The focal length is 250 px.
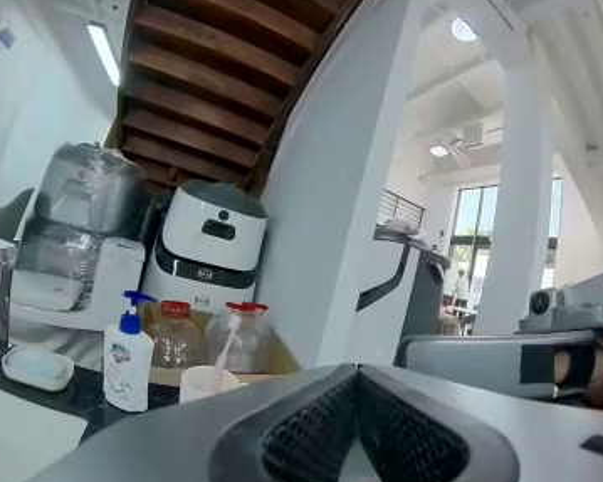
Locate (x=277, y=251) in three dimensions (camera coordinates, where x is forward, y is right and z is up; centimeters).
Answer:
(141.9, -13.1, -5.6)

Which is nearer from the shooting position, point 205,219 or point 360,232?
point 360,232

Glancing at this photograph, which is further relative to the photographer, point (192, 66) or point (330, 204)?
point (192, 66)

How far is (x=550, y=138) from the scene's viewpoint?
91.8cm

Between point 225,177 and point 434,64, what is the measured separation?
4920 millimetres

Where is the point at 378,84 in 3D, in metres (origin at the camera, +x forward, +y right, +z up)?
(0.865, 0.284, 0.619)

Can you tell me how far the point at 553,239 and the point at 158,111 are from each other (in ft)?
23.669

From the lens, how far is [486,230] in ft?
17.372

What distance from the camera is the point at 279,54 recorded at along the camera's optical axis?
5.005ft

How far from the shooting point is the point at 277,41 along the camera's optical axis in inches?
55.27

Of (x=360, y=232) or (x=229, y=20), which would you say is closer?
(x=360, y=232)

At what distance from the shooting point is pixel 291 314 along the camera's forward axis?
1021 millimetres

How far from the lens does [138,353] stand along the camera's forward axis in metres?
0.309

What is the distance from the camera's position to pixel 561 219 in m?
3.821

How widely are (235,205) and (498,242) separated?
135.5cm

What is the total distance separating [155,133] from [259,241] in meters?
1.423

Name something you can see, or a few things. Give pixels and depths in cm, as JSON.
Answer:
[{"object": "cup", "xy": [210, 382], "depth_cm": 34.1}]

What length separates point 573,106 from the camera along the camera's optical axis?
1.228 metres
